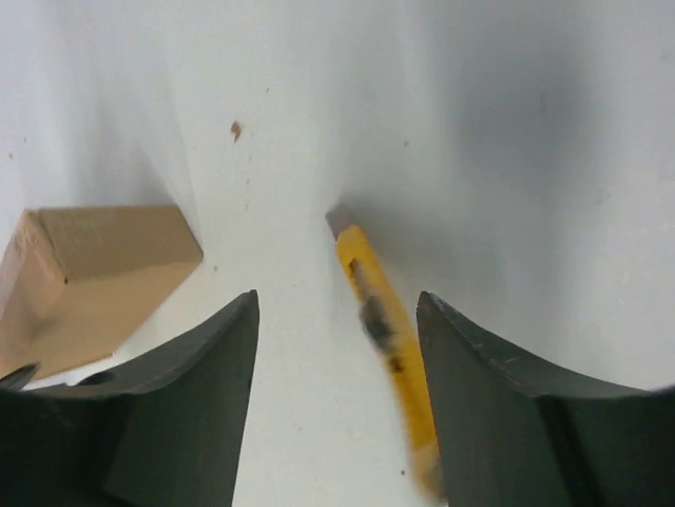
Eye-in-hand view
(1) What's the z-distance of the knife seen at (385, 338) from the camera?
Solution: About 20.4 centimeters
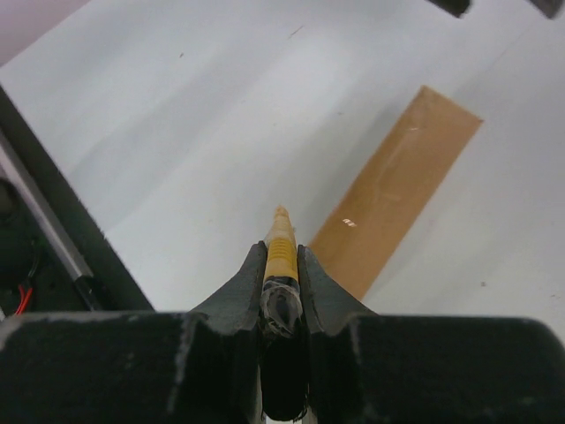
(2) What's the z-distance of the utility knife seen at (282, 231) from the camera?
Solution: About 14.3 centimeters
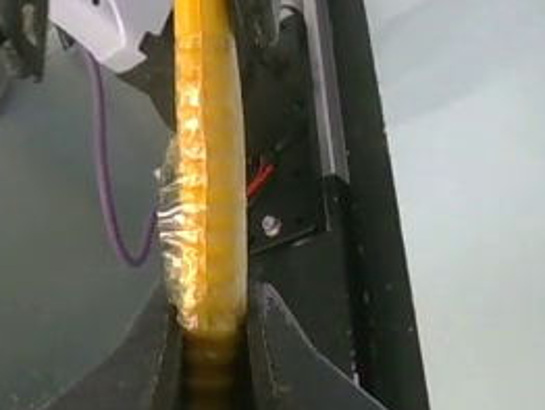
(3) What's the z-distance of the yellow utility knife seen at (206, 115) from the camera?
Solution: About 12.4 centimeters
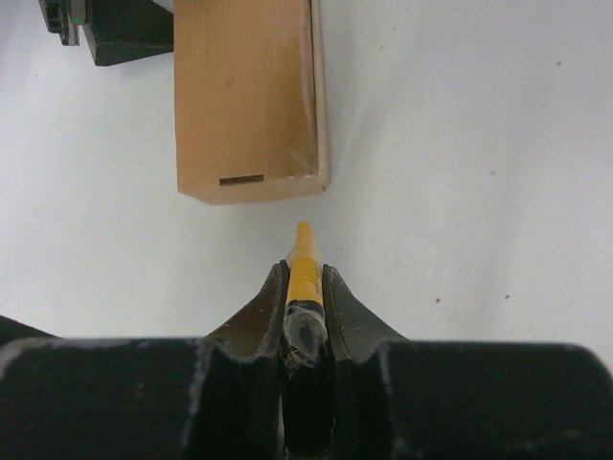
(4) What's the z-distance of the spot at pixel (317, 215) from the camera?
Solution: About 27.5 centimeters
